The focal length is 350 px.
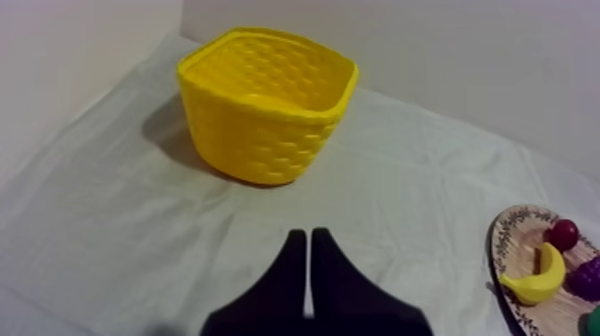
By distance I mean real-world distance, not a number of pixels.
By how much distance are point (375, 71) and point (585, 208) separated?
1.845ft

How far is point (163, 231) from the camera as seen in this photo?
0.323 metres

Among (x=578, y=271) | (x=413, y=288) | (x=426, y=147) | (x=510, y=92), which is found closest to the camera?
(x=413, y=288)

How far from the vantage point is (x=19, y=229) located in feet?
0.870

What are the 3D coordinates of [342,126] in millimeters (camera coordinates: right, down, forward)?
(68, -71, 553)

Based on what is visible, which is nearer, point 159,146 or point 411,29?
point 159,146

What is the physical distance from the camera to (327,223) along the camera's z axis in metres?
0.384

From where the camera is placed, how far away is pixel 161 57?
58.8 cm

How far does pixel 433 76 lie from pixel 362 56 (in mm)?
151

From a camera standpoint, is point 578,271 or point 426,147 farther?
point 426,147

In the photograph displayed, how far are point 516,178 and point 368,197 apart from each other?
0.361 metres

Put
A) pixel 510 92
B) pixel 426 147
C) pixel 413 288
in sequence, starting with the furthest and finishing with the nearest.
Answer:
pixel 510 92 → pixel 426 147 → pixel 413 288

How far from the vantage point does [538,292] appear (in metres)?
0.324

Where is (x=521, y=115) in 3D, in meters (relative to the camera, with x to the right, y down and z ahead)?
(0.494, -0.122, 0.646)

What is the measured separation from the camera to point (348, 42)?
2.081ft

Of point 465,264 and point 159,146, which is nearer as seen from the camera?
point 465,264

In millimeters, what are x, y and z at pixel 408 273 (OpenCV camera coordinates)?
(119, 113, 354)

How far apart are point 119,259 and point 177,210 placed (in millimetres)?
85

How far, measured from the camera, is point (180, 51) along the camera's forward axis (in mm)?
626

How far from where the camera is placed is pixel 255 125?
1.101 ft

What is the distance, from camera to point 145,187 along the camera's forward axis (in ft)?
1.173

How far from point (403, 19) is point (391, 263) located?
0.461m

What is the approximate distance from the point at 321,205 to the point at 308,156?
6.2 centimetres
